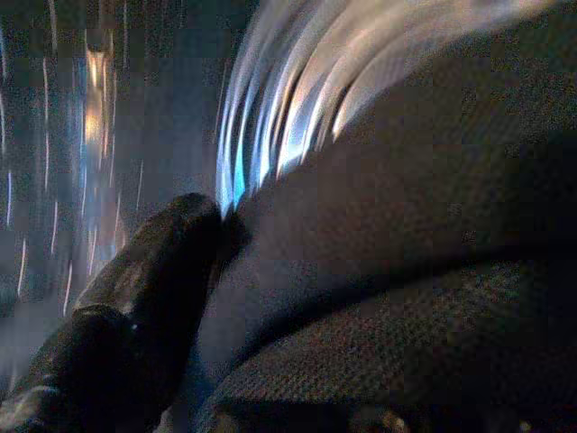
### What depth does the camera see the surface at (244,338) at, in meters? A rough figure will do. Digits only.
0.06

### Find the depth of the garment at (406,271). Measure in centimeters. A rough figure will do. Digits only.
6

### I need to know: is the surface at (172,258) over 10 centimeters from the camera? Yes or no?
No.

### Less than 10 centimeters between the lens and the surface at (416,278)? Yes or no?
Yes.

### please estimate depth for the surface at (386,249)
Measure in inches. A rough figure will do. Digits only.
2

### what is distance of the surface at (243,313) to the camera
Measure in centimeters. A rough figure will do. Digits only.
6

